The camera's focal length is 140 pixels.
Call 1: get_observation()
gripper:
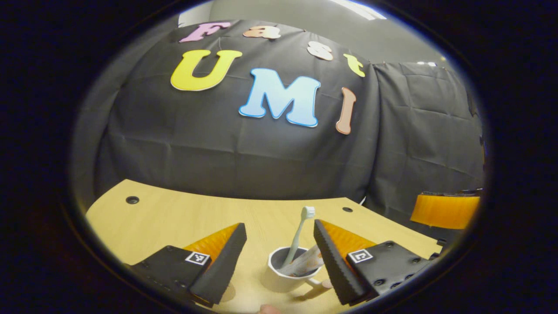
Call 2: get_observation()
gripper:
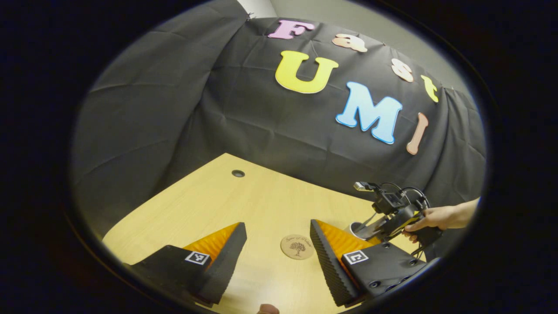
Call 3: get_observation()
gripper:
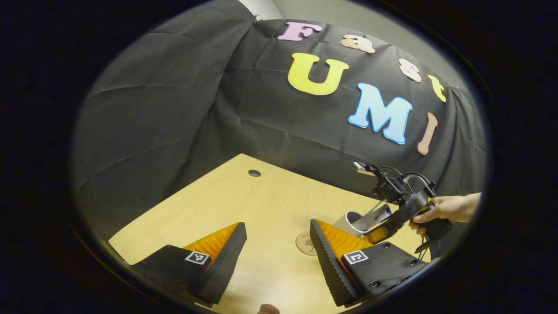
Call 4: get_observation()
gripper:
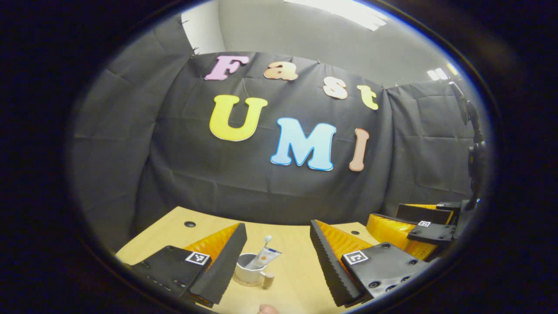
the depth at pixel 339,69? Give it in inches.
39.4 in.
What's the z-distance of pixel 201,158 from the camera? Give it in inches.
31.3 in.
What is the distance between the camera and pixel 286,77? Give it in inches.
38.1 in.
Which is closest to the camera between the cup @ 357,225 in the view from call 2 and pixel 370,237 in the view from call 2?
Pixel 370,237 in the view from call 2.
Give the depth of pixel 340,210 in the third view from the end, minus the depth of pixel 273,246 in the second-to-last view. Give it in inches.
10.7 in.
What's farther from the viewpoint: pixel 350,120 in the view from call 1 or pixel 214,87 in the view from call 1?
Pixel 350,120 in the view from call 1.
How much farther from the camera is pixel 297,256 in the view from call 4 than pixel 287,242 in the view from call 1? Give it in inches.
4.3 in.
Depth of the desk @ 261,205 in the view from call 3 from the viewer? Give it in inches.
17.0 in.
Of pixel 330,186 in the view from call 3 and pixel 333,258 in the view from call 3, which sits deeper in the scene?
Pixel 330,186 in the view from call 3.
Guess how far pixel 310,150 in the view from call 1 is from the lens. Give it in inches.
29.3 in.
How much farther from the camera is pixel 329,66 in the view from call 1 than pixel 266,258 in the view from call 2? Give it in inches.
19.2 in.
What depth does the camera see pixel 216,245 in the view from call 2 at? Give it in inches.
3.4 in.
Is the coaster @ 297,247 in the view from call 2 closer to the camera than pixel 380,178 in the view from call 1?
Yep.
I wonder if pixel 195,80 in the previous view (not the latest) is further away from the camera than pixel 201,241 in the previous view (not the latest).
Yep.
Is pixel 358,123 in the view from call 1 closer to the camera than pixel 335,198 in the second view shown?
Nope.
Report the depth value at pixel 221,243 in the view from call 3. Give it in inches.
3.5 in.
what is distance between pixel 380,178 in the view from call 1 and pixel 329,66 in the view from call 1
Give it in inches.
40.1 in.
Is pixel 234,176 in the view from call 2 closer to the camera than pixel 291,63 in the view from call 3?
Yep.
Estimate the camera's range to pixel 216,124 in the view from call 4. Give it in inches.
33.1 in.
